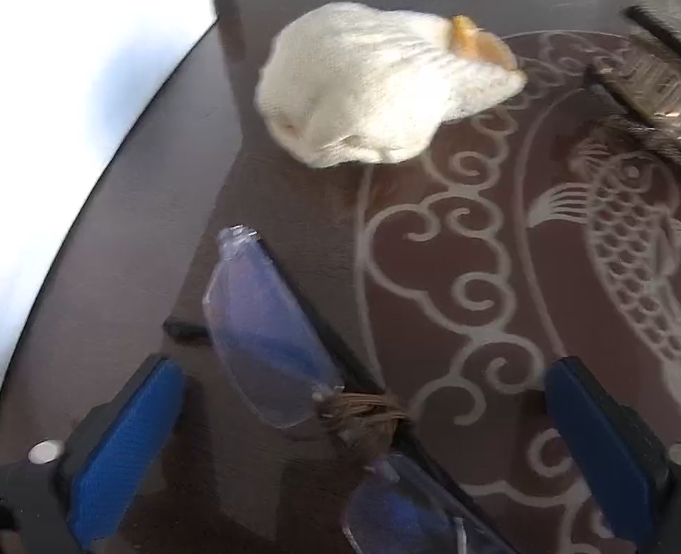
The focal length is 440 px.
- estimated depth of the white knitted cloth located at 379,86: 118 millimeters
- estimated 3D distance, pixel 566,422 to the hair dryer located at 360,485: not in view
- pixel 298,217 depth (from camera): 133 millimeters
- pixel 421,8 z-depth: 201 millimeters
